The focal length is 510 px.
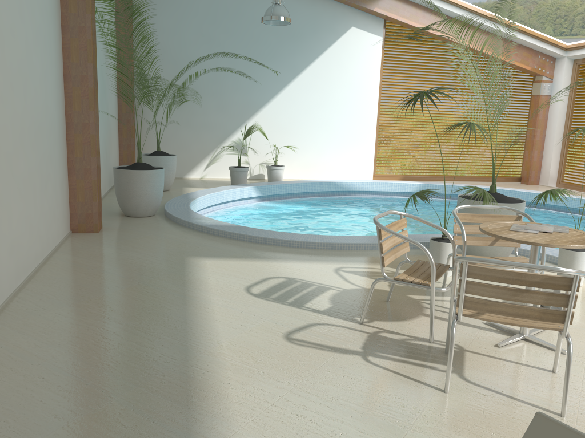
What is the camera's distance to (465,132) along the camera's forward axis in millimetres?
4181

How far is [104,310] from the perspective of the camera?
3.52 meters

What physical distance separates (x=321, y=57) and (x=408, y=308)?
28.1ft

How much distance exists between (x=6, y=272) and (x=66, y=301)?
46 cm

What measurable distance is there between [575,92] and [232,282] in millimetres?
11034

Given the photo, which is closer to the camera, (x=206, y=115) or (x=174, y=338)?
(x=174, y=338)

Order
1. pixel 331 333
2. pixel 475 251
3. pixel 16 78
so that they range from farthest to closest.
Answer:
pixel 475 251
pixel 16 78
pixel 331 333

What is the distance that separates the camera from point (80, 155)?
18.4 ft

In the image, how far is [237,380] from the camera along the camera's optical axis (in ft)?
8.71

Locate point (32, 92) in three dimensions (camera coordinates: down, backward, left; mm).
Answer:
(-1062, -4251, 2183)

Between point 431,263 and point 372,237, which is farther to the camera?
point 372,237

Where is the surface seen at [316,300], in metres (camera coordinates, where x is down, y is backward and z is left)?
(0.63, -3.89, -0.19)

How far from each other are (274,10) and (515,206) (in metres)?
5.18

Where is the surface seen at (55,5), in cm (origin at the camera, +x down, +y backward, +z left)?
(-214, -507, 237)

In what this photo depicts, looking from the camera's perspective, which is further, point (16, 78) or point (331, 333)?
point (16, 78)

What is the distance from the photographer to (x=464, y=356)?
305 centimetres

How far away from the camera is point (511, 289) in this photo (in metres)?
2.51

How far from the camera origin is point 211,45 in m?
10.7

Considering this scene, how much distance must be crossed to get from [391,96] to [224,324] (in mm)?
9987

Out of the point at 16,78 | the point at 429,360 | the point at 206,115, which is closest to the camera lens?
the point at 429,360

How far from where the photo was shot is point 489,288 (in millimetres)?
2545

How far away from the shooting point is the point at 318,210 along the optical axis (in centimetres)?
935

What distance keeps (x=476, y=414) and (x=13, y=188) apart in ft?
11.3
